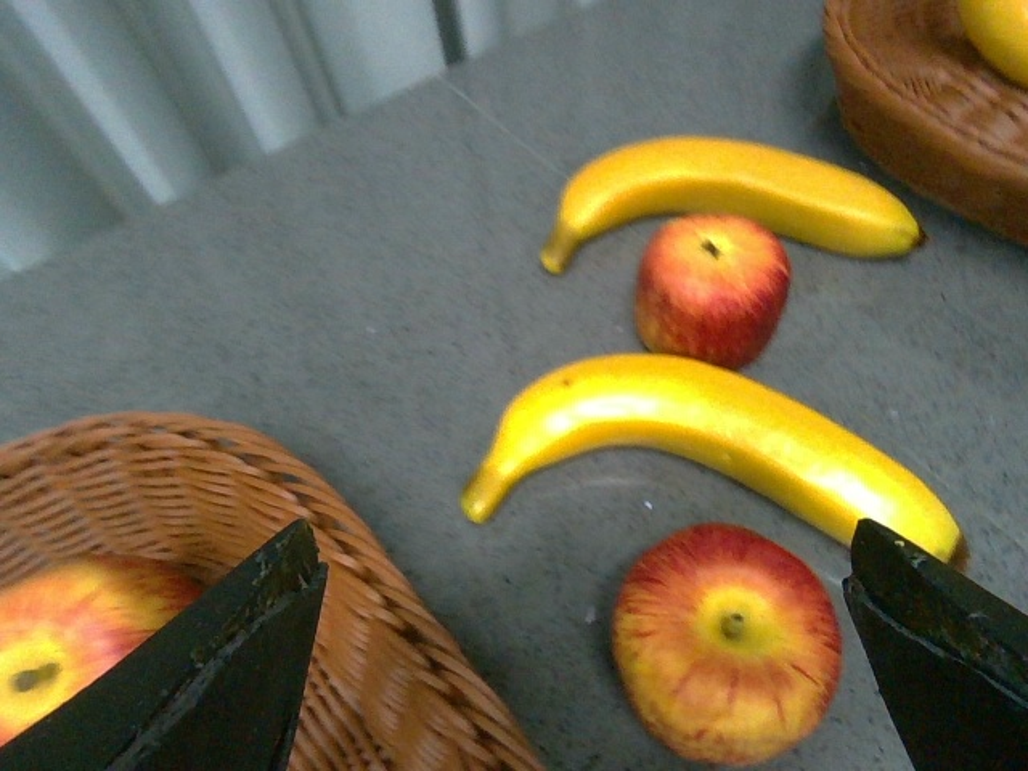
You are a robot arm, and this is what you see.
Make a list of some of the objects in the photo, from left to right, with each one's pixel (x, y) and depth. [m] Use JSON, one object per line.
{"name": "red apple", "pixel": [63, 627], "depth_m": 0.187}
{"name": "brown wicker basket", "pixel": [387, 686], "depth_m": 0.203}
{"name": "red apple", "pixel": [712, 288], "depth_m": 0.262}
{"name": "yellow banana", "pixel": [726, 421], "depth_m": 0.254}
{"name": "red apple", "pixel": [728, 644], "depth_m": 0.184}
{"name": "yellow banana", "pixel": [826, 206], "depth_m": 0.319}
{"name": "brown wicker basket", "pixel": [874, 57], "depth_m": 0.379}

